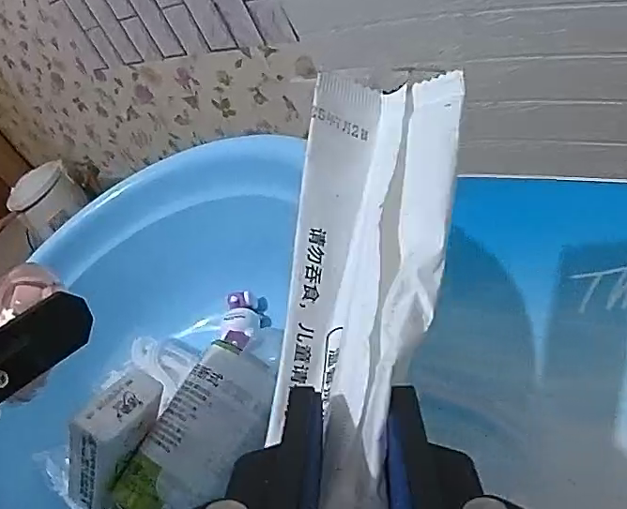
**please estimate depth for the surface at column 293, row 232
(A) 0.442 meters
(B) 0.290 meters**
(B)

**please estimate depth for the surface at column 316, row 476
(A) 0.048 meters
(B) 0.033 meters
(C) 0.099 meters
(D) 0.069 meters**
(C)

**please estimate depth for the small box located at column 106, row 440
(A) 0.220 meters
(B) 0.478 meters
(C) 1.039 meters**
(A)

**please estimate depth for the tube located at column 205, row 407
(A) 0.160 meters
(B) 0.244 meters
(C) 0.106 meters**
(B)

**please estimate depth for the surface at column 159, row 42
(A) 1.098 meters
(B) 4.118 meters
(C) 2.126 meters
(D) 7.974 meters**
(A)

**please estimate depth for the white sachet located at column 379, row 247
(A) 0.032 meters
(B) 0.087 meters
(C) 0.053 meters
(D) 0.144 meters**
(D)

